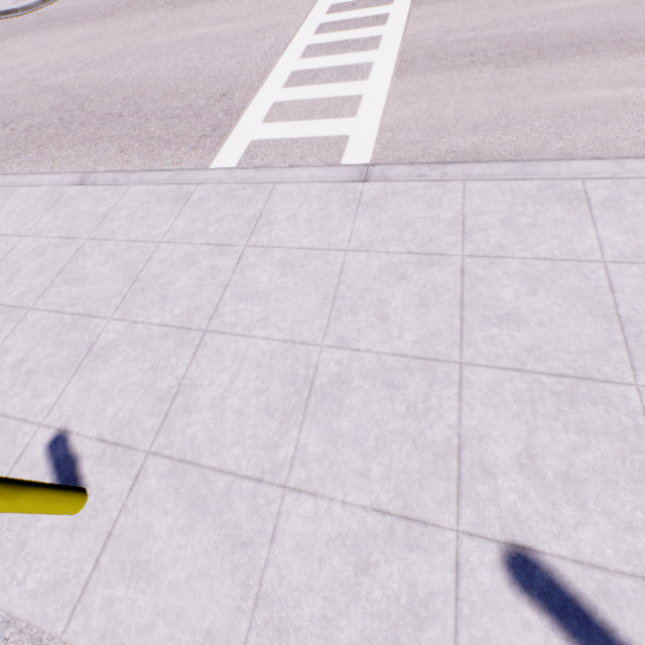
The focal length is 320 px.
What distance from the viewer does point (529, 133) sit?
4695mm

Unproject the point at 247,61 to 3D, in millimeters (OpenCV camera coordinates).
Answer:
(-1897, -6582, 8148)

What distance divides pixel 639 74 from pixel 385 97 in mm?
3889

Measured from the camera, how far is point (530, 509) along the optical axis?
2.16 m

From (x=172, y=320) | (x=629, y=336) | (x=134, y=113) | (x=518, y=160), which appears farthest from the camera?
(x=134, y=113)

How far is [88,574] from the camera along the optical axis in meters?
2.41

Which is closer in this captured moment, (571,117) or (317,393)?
(317,393)

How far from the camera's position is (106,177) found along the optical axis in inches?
220

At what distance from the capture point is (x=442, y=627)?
1.94 m

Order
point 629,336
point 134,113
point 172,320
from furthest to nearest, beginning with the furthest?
point 134,113, point 172,320, point 629,336

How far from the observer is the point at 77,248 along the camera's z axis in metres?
4.67

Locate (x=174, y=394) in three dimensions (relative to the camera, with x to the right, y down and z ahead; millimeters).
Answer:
(-1421, 693, 3104)

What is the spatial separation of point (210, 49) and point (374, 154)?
765cm

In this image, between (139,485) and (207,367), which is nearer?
(139,485)

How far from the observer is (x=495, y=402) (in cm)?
256

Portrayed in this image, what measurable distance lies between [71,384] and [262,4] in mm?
13366

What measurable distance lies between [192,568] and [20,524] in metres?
1.64

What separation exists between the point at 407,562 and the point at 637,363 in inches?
91.7

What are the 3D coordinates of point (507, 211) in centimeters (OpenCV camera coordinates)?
(207, -125, 362)

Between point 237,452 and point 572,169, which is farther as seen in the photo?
point 572,169

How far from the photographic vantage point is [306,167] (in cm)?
470

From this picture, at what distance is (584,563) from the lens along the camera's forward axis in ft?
6.49

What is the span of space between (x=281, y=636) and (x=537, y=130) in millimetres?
6444
